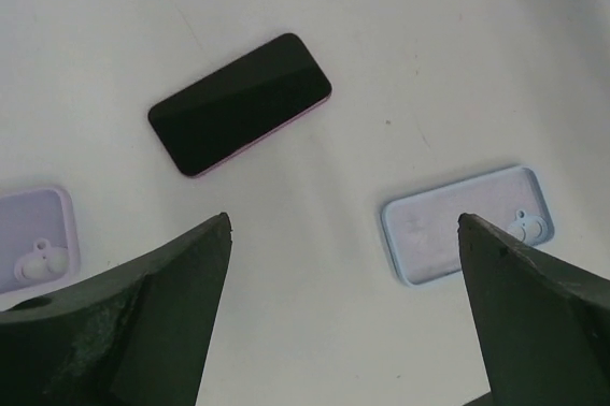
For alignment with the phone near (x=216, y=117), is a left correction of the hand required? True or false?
True.
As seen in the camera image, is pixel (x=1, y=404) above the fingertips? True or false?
False.
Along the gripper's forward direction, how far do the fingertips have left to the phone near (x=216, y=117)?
0.181 m.
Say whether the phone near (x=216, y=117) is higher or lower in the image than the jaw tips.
Higher.
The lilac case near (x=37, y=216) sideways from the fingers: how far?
0.238 m left.
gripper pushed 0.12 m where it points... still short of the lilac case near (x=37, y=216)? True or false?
False.
